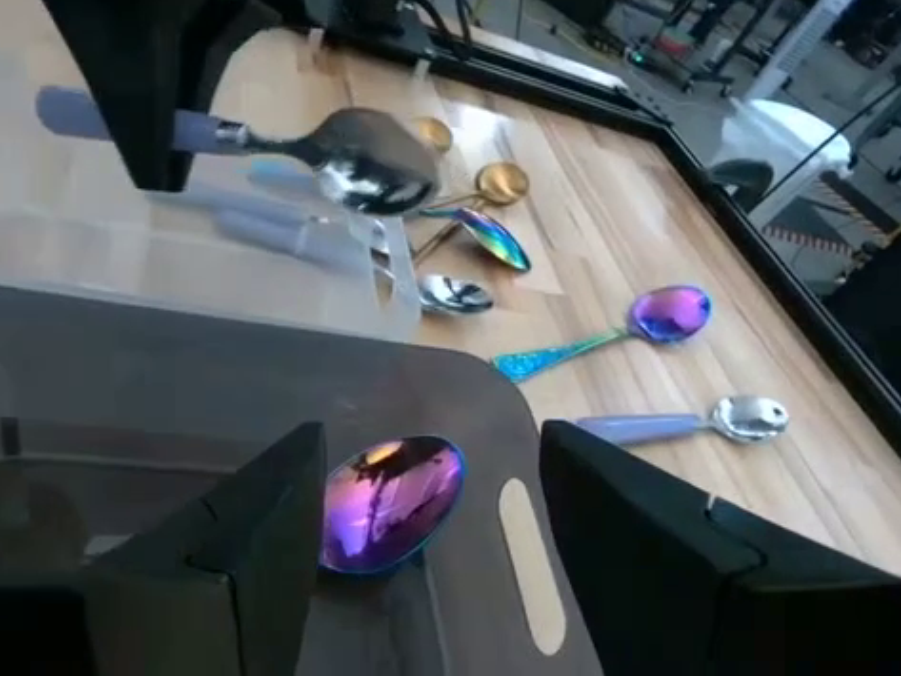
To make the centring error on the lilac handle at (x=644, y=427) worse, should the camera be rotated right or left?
Left

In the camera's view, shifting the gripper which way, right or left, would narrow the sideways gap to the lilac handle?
Right

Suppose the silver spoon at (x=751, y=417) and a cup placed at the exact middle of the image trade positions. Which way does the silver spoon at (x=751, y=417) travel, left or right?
Left

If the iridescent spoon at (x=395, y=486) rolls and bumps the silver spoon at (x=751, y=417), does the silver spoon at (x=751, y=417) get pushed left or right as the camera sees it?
Right

